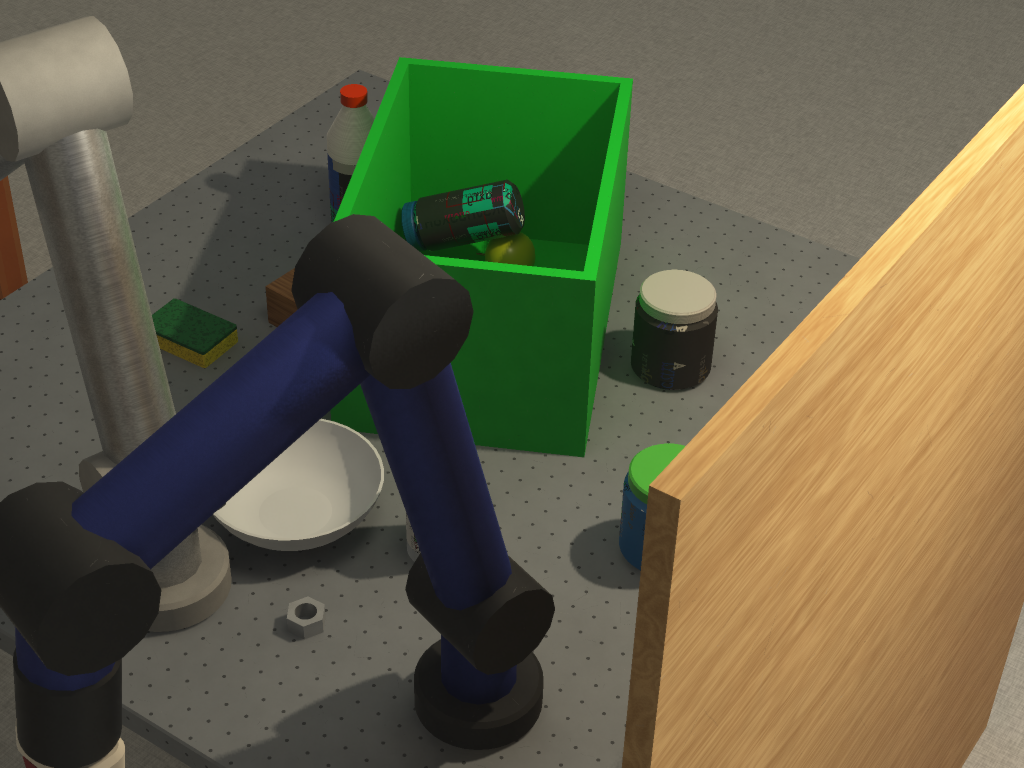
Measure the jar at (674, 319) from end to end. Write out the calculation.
Real size ≈ 12.6 cm
Opposite edges: (669, 389), (679, 270)
Size in the image = sqrt((679 - 669)^2 + (389 - 270)^2) = 119 px
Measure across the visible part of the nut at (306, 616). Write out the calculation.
Real size ≈ 3.8 cm
Opposite edges: (306, 597), (306, 638)
Size in the image = 638 - 597 = 41 px
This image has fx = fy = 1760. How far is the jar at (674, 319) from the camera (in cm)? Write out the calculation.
Distance = focal length * real size / size in the image = 1760 * 12.6 / 119 = 186.4 cm
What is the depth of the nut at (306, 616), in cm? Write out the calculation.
Distance = focal length * real size / size in the image = 1760 * 3.8 / 41 = 163.1 cm
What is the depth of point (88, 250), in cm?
139.5
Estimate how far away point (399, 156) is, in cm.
194.4
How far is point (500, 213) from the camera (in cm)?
191.4
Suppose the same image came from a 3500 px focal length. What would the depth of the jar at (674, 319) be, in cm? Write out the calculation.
Distance = focal length * real size / size in the image = 3500 * 12.6 / 119 = 370.6 cm
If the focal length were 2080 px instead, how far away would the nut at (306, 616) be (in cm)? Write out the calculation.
Distance = focal length * real size / size in the image = 2080 * 3.8 / 41 = 192.8 cm
